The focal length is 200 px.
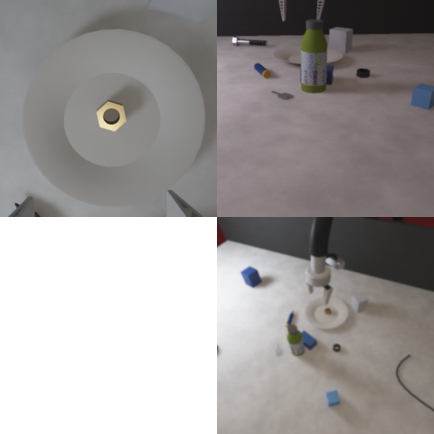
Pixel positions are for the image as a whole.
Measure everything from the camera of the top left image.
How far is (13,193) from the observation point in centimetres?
21.7

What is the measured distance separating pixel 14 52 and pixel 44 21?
43 mm

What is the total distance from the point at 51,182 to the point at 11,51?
138 mm

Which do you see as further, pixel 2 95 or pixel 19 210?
pixel 2 95

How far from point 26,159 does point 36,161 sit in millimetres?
25

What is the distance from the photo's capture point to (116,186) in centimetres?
20.7

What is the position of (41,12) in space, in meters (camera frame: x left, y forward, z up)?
(0.064, 0.186, 0.092)

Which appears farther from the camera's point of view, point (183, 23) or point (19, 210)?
point (183, 23)

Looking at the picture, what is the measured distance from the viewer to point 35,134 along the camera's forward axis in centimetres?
19.1

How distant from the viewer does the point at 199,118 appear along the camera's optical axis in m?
0.193

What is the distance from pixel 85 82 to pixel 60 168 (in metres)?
0.091

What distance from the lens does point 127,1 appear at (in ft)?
0.617

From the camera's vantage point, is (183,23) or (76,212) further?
(76,212)

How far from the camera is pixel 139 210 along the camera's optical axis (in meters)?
0.226

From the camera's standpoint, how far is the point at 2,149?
20.8 cm

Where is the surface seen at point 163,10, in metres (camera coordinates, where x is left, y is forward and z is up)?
(-0.050, 0.183, 0.089)

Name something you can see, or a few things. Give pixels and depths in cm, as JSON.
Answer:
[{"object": "plate", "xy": [138, 143], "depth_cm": 20.8}, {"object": "nut", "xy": [113, 123], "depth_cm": 19.4}]

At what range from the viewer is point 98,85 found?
0.644 ft
